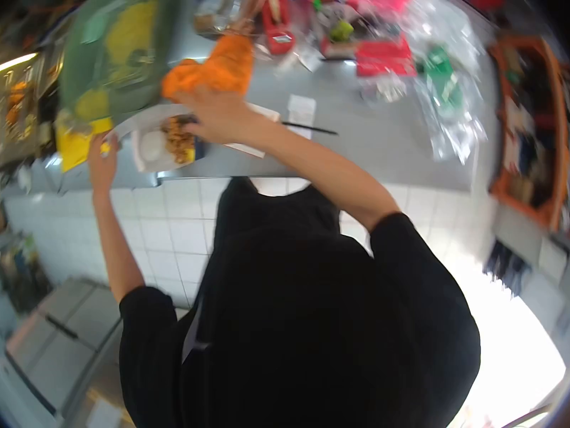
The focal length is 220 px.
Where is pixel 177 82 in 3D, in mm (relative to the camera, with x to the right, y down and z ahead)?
(-242, -308, 393)

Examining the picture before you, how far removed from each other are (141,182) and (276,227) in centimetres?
150.3

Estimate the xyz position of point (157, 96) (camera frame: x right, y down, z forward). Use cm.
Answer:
(-31.0, -29.6, 41.7)

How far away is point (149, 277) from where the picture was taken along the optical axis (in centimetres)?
163.7

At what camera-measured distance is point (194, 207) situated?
58.31 inches

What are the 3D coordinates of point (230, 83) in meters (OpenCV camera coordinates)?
(-0.122, -0.305, 0.433)

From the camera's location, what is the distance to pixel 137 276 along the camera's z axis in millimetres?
356

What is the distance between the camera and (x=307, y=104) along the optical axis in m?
0.466

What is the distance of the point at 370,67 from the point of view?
1.377ft

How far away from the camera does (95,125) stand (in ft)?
1.505

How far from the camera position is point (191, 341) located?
0.684 feet

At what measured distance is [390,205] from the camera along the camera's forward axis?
318mm

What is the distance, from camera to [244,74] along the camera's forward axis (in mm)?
444
